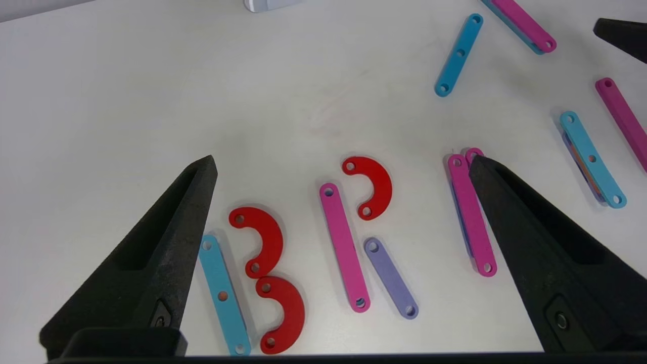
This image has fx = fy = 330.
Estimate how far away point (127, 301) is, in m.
0.069
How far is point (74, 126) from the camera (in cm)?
34.1
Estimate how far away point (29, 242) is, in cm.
31.6
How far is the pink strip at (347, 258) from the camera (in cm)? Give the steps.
Real size ≈ 13.2 cm
Endpoints: (326, 183), (362, 312)
Apparent size = √((362 − 326)² + (312 − 183)²) = 134 px
Depth = focal length × real size / apparent size = 330 × 13.2 / 134 = 32.5 cm
